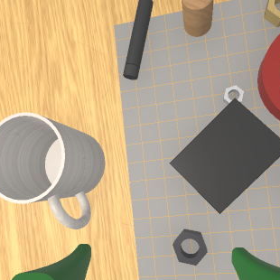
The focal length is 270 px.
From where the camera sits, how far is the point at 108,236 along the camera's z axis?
31.5 cm

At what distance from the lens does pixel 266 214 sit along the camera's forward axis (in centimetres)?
28.0

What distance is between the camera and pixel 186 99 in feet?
1.040

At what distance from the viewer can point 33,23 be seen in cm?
37.7

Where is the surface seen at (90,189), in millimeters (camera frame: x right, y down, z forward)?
(-58, 59, 319)

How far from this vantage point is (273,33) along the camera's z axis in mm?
307

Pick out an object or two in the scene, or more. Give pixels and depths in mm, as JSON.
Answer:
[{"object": "mug", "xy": [37, 161], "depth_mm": 325}, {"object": "nut", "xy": [186, 256], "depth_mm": 281}, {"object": "block", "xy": [228, 155], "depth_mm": 215}, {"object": "cylinder", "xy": [198, 6], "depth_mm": 272}]

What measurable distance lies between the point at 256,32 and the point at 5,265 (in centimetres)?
41.2

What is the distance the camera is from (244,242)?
281mm

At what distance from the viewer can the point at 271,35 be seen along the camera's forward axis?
0.307 m

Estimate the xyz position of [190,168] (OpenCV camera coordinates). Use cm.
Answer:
(4.2, 2.4, 22.0)

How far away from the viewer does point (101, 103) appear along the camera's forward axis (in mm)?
340
